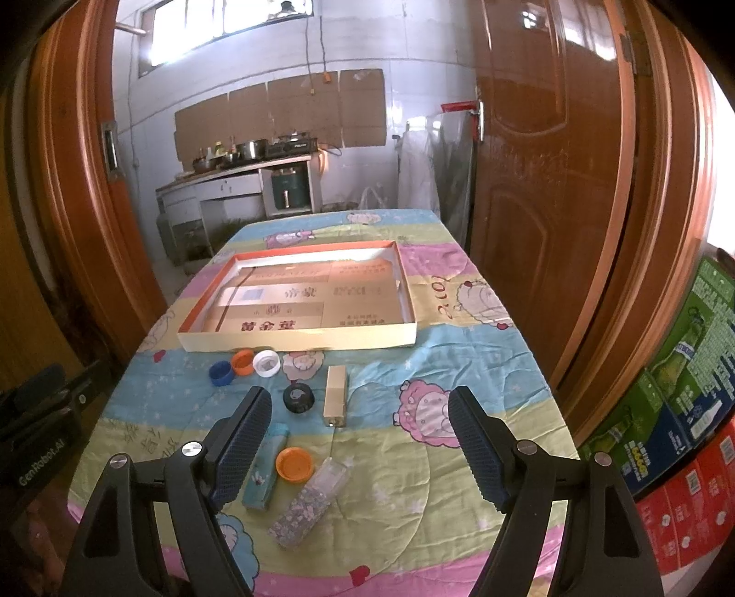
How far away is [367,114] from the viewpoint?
176.0 cm

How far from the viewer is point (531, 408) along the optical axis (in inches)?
9.20

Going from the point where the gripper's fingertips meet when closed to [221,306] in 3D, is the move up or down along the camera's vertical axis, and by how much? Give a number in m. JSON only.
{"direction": "up", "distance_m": 0.048}

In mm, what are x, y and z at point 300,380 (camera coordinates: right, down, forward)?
(-65, 69, 285)

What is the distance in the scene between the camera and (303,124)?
178.5 cm

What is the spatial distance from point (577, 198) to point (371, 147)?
6.077ft

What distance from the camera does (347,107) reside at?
172.2 cm

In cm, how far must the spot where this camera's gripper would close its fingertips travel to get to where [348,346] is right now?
18.6

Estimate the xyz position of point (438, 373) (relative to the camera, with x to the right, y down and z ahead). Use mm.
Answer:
(78, 60, 281)

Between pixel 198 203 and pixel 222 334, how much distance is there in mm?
1848

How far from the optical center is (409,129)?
1.82m

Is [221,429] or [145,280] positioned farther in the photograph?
[145,280]

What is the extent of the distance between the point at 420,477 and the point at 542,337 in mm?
622

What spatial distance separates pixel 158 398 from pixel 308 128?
2.18 meters

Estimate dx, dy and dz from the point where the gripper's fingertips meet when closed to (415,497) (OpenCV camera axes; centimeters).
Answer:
(3.9, 10.2, 5.2)

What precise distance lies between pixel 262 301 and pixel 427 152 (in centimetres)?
135.0

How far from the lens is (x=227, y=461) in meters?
0.07

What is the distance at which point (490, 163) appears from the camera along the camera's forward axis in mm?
882

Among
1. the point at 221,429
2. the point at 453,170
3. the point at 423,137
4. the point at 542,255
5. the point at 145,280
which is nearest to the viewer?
the point at 221,429

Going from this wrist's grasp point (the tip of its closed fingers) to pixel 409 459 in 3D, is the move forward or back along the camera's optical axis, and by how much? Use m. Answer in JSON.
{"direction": "forward", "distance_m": 0.080}

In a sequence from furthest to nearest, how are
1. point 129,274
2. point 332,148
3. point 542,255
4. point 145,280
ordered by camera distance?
point 332,148, point 542,255, point 145,280, point 129,274

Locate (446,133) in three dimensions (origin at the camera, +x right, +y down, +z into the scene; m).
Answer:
(0.559, -1.204, 1.549)

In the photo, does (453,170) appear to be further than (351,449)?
Yes

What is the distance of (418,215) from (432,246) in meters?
0.21

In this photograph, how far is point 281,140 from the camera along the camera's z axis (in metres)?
1.53

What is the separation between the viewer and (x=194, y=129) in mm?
1697
